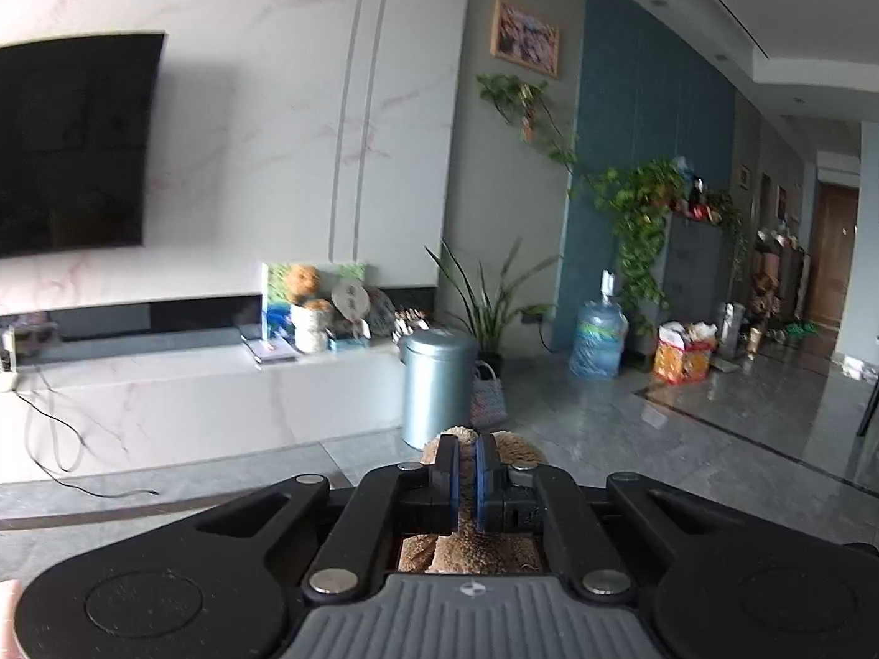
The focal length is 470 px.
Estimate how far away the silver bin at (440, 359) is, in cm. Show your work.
Actual span ≈ 23.5 cm
Edges: (404, 389), (472, 387)
Span in the image = sqrt((472 - 404)^2 + (389 - 387)^2) = 68 px
Distance = focal length * actual span / span in the image = 470 * 23.5 / 68 = 162.4 cm
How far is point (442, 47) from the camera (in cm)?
169.0
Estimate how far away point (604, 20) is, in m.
2.199
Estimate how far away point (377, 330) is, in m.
1.753
